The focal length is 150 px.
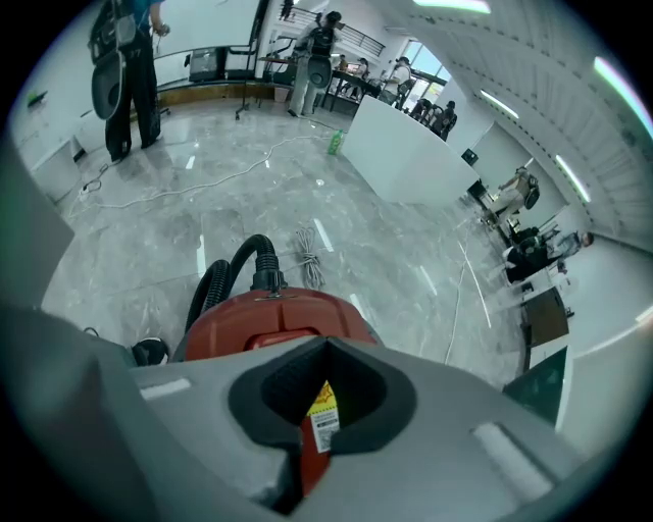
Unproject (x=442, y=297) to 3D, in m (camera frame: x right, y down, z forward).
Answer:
(0.715, 0.233, 0.812)

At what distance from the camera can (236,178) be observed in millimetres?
749

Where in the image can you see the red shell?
[270,318]

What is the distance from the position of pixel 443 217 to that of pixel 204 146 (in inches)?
91.43

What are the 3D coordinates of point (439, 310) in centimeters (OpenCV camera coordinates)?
(65.0, 29.4, 75.3)

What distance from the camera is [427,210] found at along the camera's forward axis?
1323mm

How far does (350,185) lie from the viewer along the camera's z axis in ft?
3.445

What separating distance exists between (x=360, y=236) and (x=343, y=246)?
0.143 metres

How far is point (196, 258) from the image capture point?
0.491 m

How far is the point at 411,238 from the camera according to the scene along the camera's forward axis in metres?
0.983

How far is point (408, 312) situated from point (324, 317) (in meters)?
0.711

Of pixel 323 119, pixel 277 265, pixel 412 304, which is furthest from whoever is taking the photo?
pixel 323 119

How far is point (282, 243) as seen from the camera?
2.116ft

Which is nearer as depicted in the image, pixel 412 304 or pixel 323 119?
pixel 412 304

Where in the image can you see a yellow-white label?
[323,416]

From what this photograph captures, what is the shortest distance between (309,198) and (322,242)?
0.306 metres

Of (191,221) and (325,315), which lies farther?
(191,221)

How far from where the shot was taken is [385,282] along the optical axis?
2.361 ft

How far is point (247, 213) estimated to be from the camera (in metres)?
0.662
